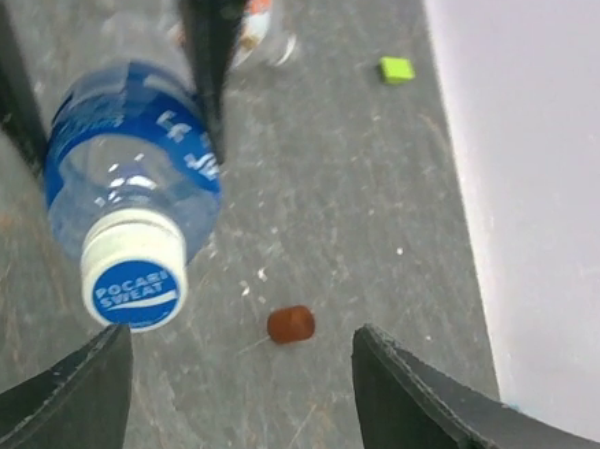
If the bottle at (130, 171) must leave the photo by the nearest side, which way does it travel, right or left?
A) left
B) right
A
To move the bottle at (130, 171) farther from the frame's centre, would a left or right pan of the camera help?
A) left
B) right
B
